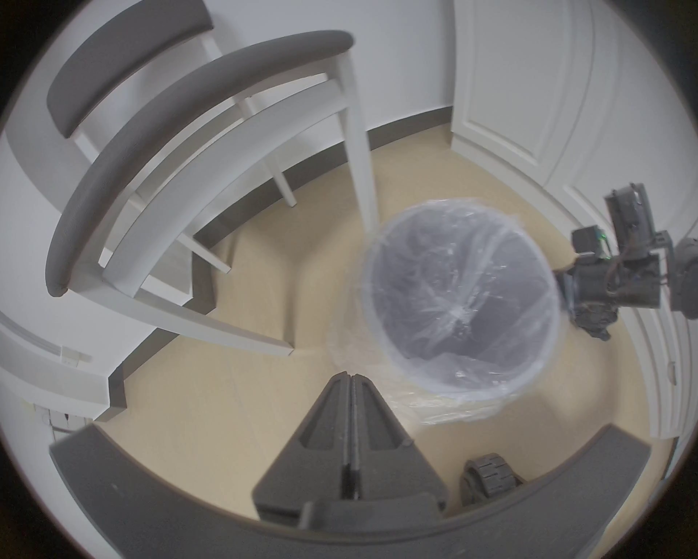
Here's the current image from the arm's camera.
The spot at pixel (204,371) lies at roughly 43cm from the camera.
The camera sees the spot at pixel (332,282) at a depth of 48cm.
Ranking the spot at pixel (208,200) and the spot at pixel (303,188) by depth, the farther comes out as the spot at pixel (303,188).
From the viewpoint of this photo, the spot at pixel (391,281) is 23cm away.
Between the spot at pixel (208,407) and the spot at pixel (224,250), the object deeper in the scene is the spot at pixel (224,250).
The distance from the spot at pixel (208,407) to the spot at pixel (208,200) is 56cm.
